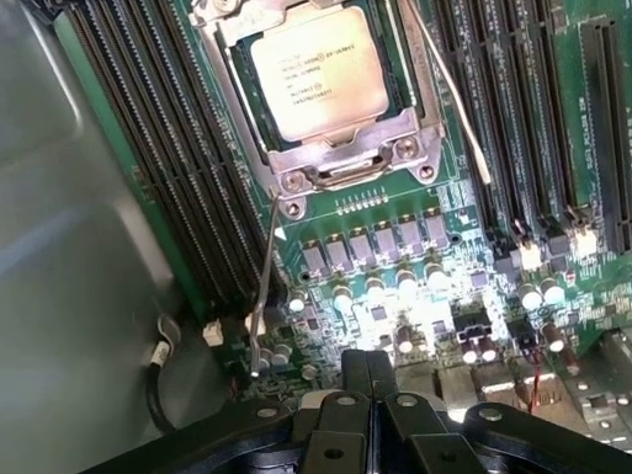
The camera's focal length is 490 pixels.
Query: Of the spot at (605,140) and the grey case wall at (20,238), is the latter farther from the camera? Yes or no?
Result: no
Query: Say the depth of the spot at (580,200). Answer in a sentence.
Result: The photo places the spot at (580,200) at a depth of 18.9 cm.
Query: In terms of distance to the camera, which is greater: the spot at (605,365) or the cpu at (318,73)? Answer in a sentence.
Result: Of the two, the spot at (605,365) and the cpu at (318,73), the farther is the spot at (605,365).
